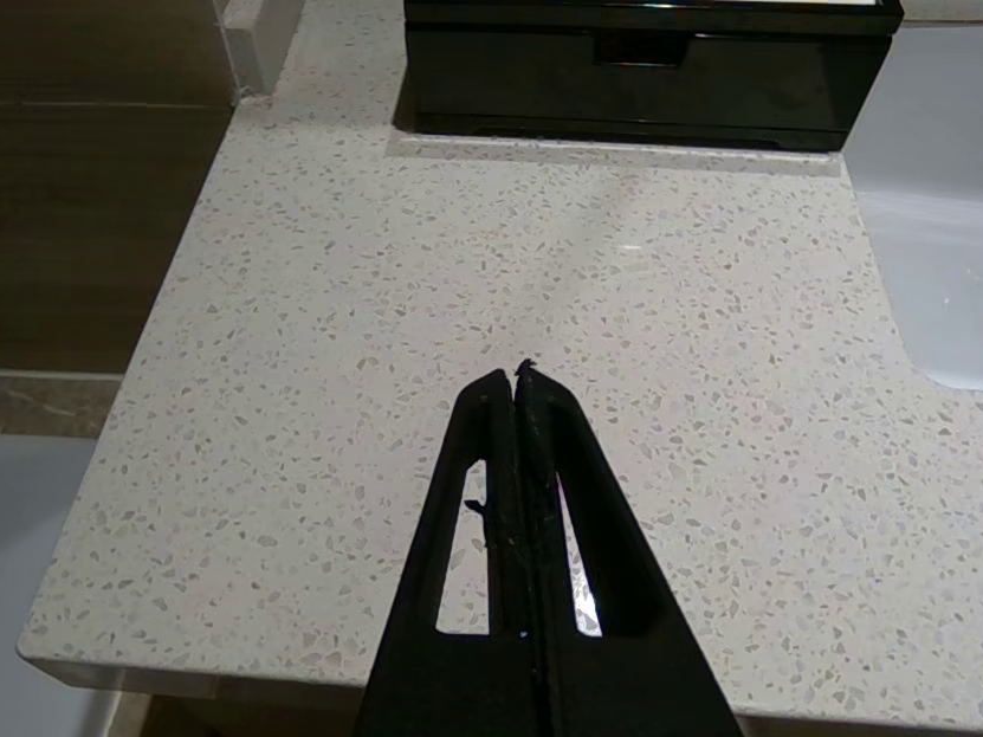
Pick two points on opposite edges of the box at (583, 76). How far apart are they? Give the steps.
Actual span: about 21.5 cm
Opposite edges: (405, 76), (875, 76)
Span in pixels = 875 - 405 = 470 px
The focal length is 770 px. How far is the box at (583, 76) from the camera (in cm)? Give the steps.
Distance = focal length * actual span / span in pixels = 770 * 21.5 / 470 = 35.2 cm
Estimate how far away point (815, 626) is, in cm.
24.6
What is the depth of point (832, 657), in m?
0.240
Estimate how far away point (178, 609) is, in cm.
25.9
